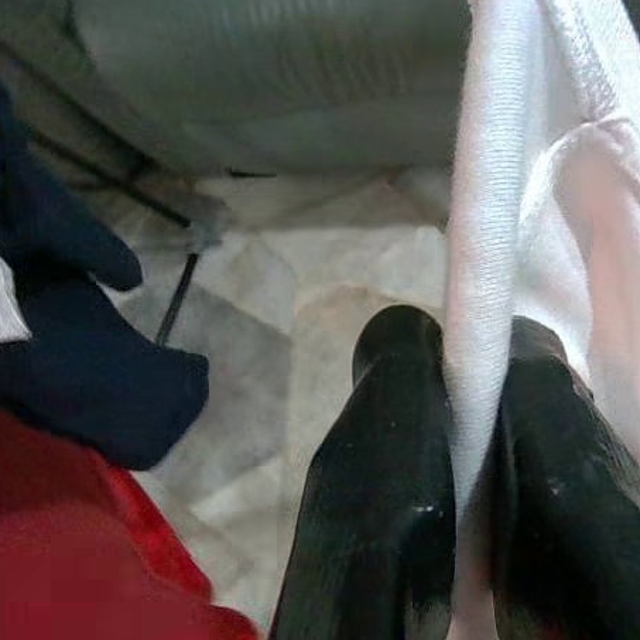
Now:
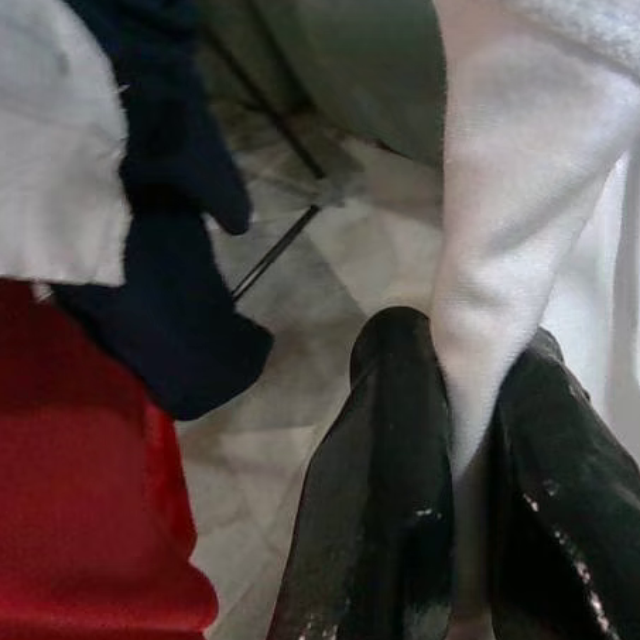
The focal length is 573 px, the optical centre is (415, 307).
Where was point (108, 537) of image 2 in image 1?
[115, 606]
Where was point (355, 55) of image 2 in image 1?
[173, 94]
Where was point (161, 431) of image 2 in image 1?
[134, 499]
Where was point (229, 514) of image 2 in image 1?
[232, 573]
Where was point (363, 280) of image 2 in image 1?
[269, 303]
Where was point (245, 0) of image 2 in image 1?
[38, 80]
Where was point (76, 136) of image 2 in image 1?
out of view
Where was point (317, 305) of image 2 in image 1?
[234, 344]
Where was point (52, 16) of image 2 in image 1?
out of view
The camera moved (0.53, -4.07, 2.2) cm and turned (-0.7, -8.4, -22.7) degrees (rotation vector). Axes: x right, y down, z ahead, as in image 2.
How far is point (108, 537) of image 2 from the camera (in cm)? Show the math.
In image 1: (115, 606)
Lens distortion: small
Without the rotation = (115, 606) rotated by (0.7, 8.4, 22.7) degrees = (133, 464)
Parallax in y = 464 − 537 = -73 px
Pixels from centre = 464 − 307 = 157 px
Depth = (focal length × move down − pixels from centre × move ahead) ÷ parallax = (573 × (-4.07) − 157 × 2.2) ÷ (-73) = (-2332.11 − 345.4) ÷ (-73) = -2677.51 ÷ (-73) = 36.7 cm
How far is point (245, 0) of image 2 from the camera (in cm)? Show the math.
In image 1: (38, 80)
Lens distortion: small
Without the rotation = (38, 80) rotated by (0.7, 8.4, 22.7) degrees = (252, -17)
Parallax in y = -17 − 0 = -17 px
Pixels from centre = -17 − 307 = -324 px
Depth = (focal length × move down − pixels from centre × move ahead) ÷ parallax = (573 × (-4.07) − (-324) × 2.2) ÷ (-17) = (-2332.11 − (-712.8)) ÷ (-17) = -1619.31 ÷ (-17) = 95.3 cm
